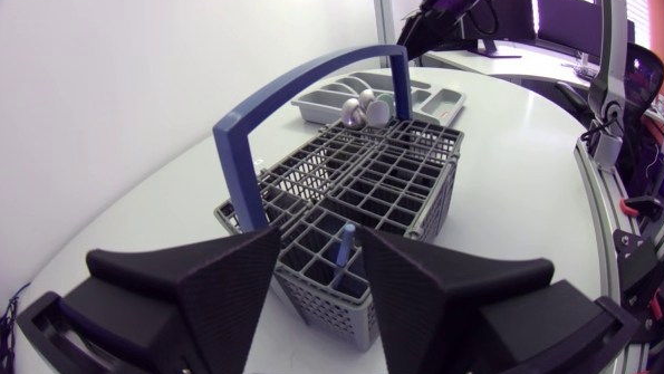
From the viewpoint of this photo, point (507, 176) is 0.345 m away.
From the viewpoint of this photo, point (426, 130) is 0.253 m away.
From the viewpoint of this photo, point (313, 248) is 0.165 m away.
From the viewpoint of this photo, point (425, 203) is 0.171 m away.
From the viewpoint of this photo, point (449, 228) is 0.296 m away.
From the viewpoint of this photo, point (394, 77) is 0.246 m away.
